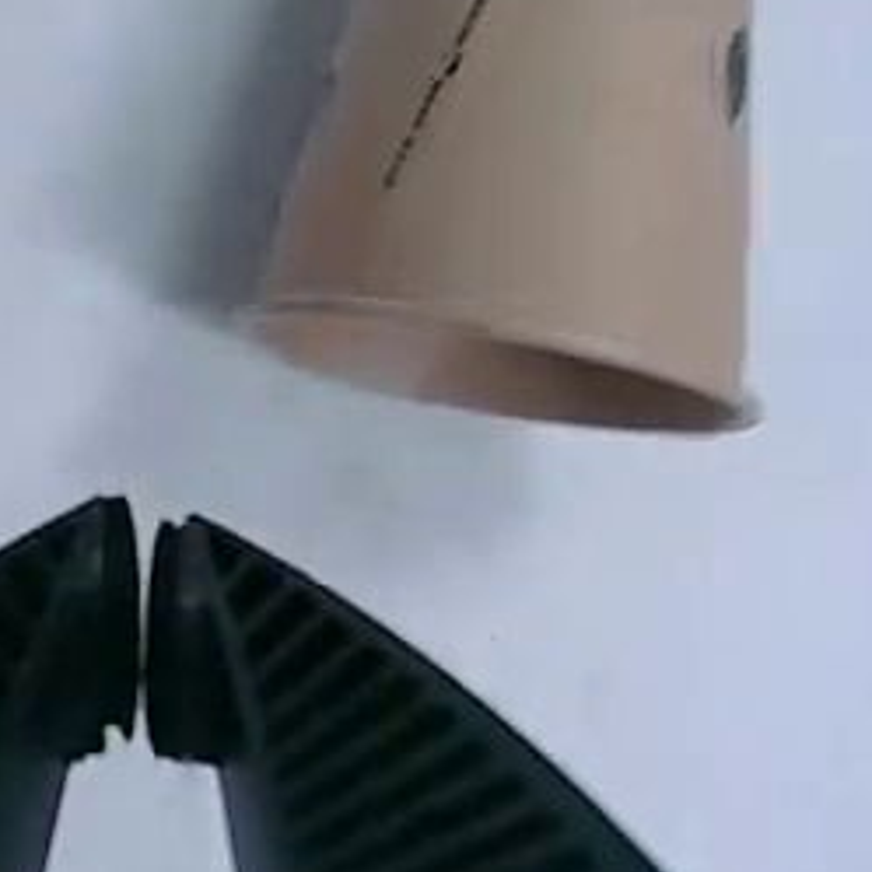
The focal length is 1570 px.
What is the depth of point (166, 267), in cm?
26.0
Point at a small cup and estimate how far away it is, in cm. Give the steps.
Location: (527, 99)
Endpoints: (327, 94), (751, 94)
Apparent size = 751 - 327 = 424 px
Actual size ≈ 5.7 cm
Depth = focal length · actual size / apparent size = 1570 · 5.7 / 424 = 21.1 cm
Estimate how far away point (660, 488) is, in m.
0.272
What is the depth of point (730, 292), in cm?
20.7
